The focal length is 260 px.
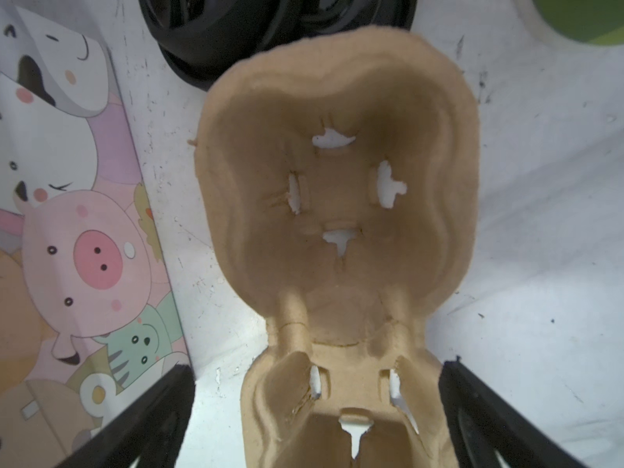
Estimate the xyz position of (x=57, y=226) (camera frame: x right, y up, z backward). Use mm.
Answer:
(-118, 3, -122)

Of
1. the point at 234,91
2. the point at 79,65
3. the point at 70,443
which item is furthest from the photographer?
the point at 79,65

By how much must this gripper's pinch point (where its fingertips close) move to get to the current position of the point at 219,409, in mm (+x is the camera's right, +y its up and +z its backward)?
(-68, -69, -96)

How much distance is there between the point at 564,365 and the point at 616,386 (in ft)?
0.087

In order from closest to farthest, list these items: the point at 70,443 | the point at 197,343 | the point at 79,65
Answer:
the point at 70,443 < the point at 79,65 < the point at 197,343

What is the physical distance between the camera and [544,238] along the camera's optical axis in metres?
0.130

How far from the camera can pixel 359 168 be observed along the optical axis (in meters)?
0.131

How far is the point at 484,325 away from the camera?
0.145 metres

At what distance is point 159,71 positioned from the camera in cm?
15.0

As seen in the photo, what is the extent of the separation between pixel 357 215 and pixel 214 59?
0.093 m

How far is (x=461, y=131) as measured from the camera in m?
0.084

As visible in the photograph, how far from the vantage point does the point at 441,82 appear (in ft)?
0.266

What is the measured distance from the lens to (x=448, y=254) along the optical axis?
0.097 m

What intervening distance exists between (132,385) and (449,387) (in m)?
0.155

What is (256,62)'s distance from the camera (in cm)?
9.0

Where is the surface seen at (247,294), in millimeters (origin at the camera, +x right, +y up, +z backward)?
(-29, -25, -117)

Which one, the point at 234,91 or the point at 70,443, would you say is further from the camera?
the point at 70,443

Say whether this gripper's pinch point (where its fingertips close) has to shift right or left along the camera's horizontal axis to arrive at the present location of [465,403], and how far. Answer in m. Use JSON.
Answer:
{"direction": "right", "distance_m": 0.045}

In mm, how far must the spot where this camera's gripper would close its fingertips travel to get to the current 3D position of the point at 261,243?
58

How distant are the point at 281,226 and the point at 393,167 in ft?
0.197

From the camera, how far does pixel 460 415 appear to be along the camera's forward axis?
85mm

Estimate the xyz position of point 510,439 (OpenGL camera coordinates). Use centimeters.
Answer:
(4.8, -4.6, -6.3)

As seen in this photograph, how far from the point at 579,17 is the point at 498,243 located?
0.290 ft

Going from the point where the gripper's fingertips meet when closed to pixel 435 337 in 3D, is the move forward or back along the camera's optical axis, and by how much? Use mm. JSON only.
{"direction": "forward", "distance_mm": 55}

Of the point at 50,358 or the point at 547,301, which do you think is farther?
the point at 547,301

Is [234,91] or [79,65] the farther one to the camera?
[79,65]

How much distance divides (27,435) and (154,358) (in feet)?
0.187
